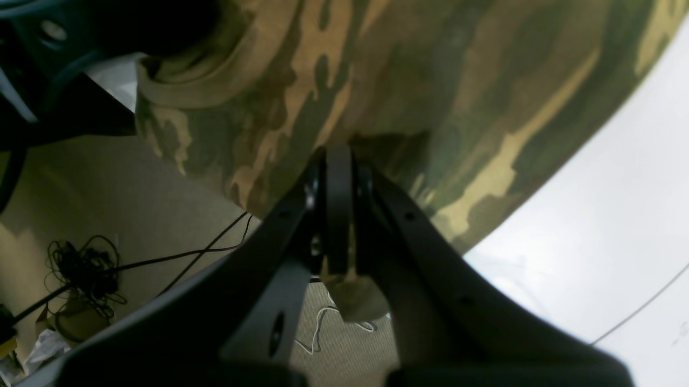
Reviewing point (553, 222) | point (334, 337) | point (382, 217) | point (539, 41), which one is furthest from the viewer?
point (334, 337)

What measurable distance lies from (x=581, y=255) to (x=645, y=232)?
0.031 m

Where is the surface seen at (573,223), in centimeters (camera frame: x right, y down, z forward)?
(12.8, 1.7, 16.4)

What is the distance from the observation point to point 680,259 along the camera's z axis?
6.01 inches

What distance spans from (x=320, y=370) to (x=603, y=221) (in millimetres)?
1521

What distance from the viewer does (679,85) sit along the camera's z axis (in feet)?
0.439

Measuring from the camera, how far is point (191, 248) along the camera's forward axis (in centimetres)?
143.9

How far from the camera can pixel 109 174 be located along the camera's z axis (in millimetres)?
1498

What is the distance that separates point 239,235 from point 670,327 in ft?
4.332

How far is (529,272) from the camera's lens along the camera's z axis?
179mm

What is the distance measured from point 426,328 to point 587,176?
14.9cm

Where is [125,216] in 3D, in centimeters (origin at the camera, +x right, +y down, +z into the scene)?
(-115.9, 12.1, 154.5)

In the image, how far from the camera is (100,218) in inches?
63.59

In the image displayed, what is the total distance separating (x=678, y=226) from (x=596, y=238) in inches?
1.41

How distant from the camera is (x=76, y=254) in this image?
1790 mm

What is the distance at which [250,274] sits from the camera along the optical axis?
2.51 inches

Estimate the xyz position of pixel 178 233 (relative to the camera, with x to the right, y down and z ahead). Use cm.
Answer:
(-81.5, 19.5, 144.2)

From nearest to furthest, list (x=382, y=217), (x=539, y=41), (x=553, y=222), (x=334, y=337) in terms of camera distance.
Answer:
(x=382, y=217) < (x=539, y=41) < (x=553, y=222) < (x=334, y=337)

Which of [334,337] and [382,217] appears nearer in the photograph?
[382,217]

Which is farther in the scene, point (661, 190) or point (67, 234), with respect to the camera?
point (67, 234)

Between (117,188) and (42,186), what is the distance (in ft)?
2.157

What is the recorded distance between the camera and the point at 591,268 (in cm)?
16.7

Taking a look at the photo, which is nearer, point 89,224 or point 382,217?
point 382,217
